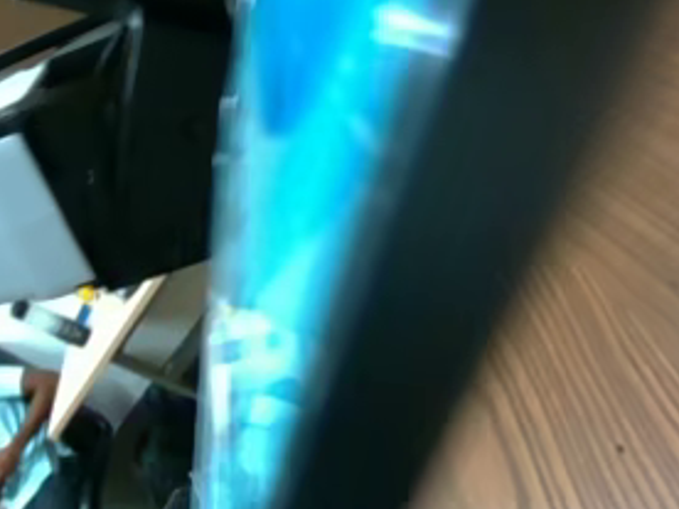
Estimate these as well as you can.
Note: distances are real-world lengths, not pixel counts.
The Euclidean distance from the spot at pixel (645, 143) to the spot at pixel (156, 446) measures 2.08 m.
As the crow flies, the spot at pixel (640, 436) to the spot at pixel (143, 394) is 2.58 m.
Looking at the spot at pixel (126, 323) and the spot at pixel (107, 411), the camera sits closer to the spot at pixel (126, 323).
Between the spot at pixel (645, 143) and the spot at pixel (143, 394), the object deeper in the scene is the spot at pixel (143, 394).
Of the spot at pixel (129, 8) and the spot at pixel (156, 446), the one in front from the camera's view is the spot at pixel (129, 8).
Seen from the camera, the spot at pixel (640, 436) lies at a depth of 0.42 m.
